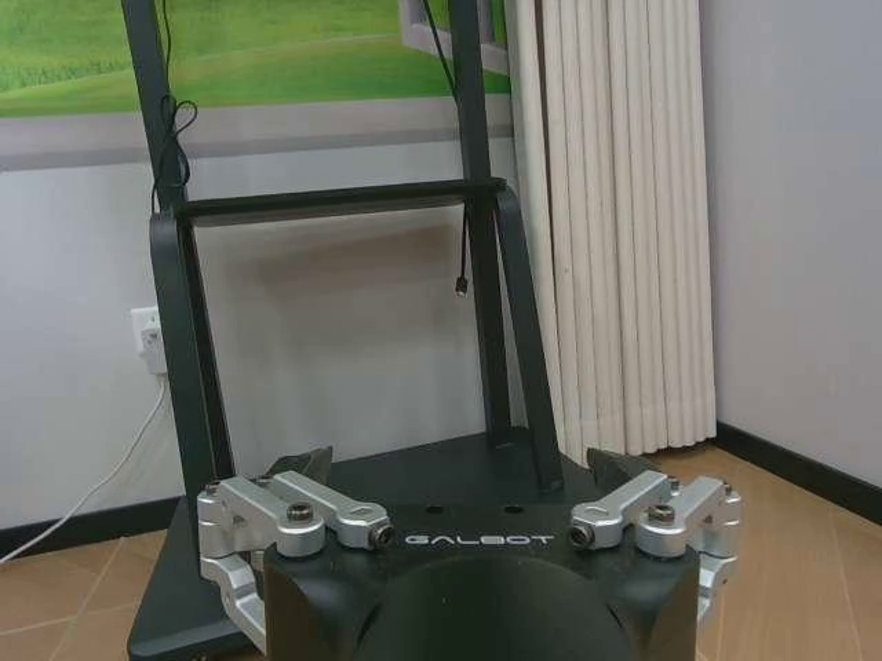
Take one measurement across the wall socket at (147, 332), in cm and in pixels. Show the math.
Physical size ≈ 12.1 cm
Edge pixels: (143, 308), (154, 374)
Size in the image = √((154 - 143)² + (374 - 308)²) = 67 px
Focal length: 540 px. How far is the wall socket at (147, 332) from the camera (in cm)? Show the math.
Distance from the camera = focal length × physical size / size in the image = 540 × 12.1 / 67 = 97.5 cm
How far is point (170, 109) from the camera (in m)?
0.82
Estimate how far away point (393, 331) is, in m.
1.10
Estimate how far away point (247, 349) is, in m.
1.04
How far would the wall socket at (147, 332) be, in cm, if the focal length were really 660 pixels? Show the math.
Distance from the camera = focal length × physical size / size in the image = 660 × 12.1 / 67 = 119.2 cm
